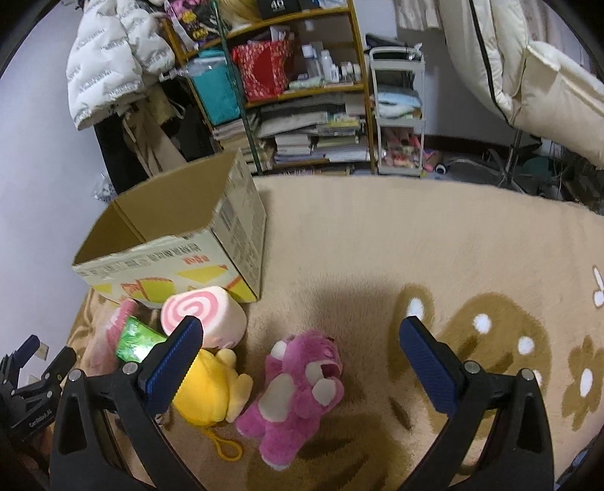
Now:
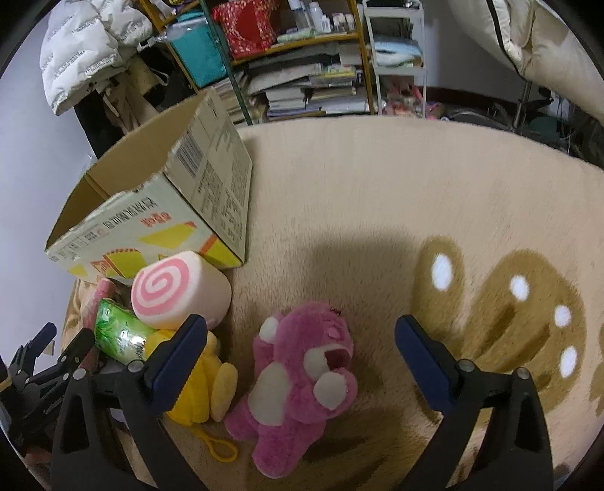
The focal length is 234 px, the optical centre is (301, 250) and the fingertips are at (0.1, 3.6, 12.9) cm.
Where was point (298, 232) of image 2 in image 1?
[302, 277]
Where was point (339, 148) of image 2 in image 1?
[339, 207]
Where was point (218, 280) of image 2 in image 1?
[239, 312]
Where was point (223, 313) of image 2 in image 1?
[240, 337]
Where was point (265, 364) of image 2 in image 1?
[275, 375]
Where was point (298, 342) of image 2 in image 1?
[301, 357]
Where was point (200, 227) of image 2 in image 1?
[231, 269]
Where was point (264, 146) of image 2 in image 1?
[277, 200]
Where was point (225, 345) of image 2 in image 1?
[240, 361]
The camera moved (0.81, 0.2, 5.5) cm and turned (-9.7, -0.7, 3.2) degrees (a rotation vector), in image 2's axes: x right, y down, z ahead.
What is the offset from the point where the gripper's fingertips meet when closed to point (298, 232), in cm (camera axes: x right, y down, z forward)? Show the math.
Match in image 1: (302, 277)
Lens distortion: small
Corrected for the turn = (302, 277) rotated by (9.7, 0.7, -3.2) degrees = (305, 237)
Shift in x = 305 − 298 = 7 px, too small to triangulate
Estimated depth ≈ 21.1 cm
Right of the camera = (x − centre x) × depth / focal length = (298 − 301) × 21.1 / 234 = -0.3 cm
Down from the camera = (y − centre y) × depth / focal length = (232 − 250) × 21.1 / 234 = -1.6 cm
Offset = (right, down, depth) − fingertips = (-0.3, -1.6, 21.1) − (0.1, 3.6, 12.9) = (-0.4, -5.2, 8.2) cm
Is that point where the fingertips would close? no
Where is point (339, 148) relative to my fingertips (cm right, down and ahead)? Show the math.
Match in image 1: (339, 207)
Lens distortion: too large to triangulate
Estimated depth ≈ 25.2 cm
Right of the camera ≈ 4.5 cm
Down from the camera ≈ -11.9 cm
Offset = (right, down, depth) − fingertips = (4.5, -11.9, 25.2) − (0.1, 3.6, 12.9) = (4.4, -15.5, 12.3) cm
Is that point where the fingertips would close? no
